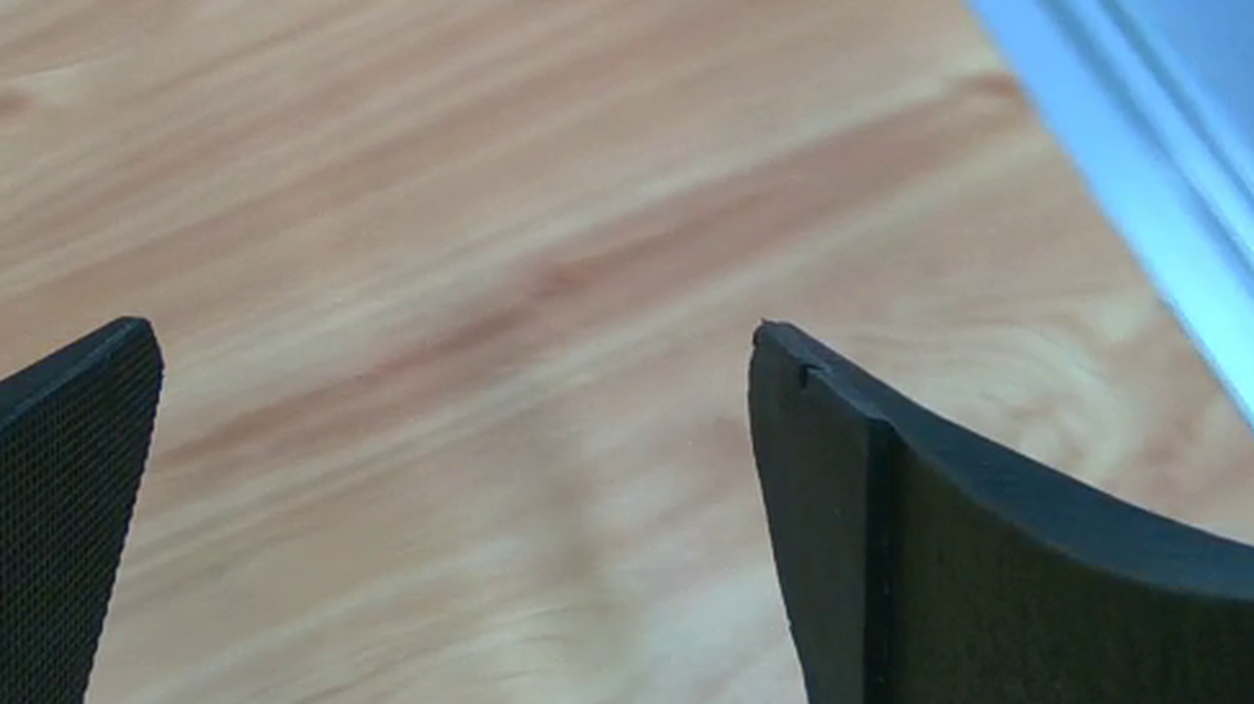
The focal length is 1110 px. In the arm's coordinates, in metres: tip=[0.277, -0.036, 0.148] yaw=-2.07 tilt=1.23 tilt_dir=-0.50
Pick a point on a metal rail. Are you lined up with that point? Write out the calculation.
Metal rail: at (1165, 191)
Spot straight below the gripper: (461, 478)
Error right in the image ≈ 0.202 m
Error up in the image ≈ 0.085 m
Image right, in the arm's axes = (cos(yaw), sin(yaw)) = (cos(-2.07), sin(-2.07)) = (-0.479, -0.878)
Image up, in the arm's axes = (-sin(yaw), cos(yaw)) = (0.878, -0.479)
Move = error right · image right + error up · image up = 0.202 · (-0.479, -0.878) + 0.085 · (0.878, -0.479) = (-0.022, -0.218) m
Target = tip + move = (0.277, -0.036) + (-0.022, -0.218) = (0.255, -0.254) m
Length of the move = √((-0.022)² + (-0.218)²) = 0.219 m
Lined up (within 0.02 m)? 0.219 ≥ 0.02, so no
